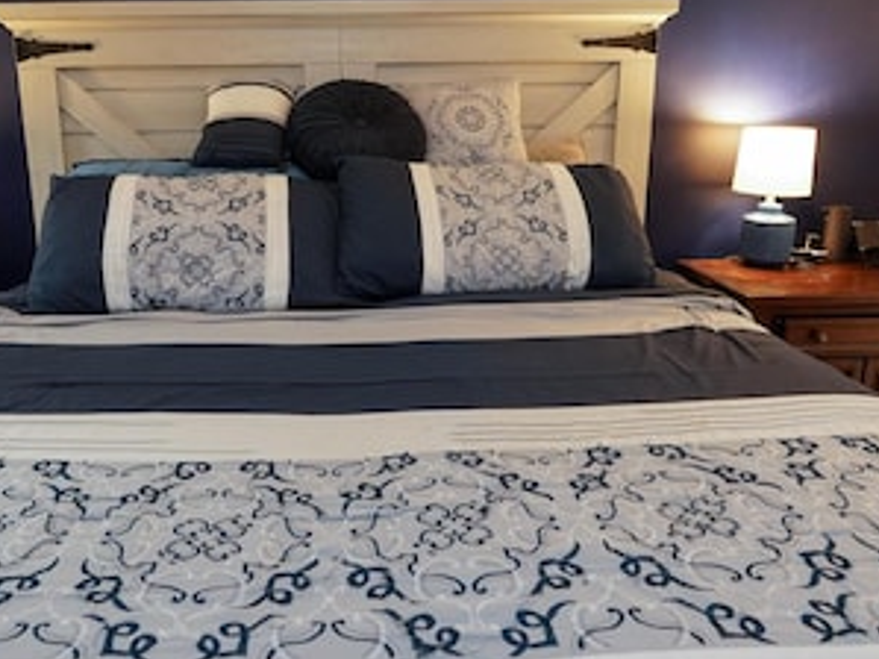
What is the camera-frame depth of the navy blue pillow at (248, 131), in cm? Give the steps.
Opposite edges: (191, 157), (286, 157)
Real size across the line of sight ≈ 26.8 cm
Size in the image = 286 − 191 = 95 px
Focal length ≈ 780 px
Distance from the camera = focal length × real size / size in the image = 780 × 26.8 / 95 = 220.0 cm
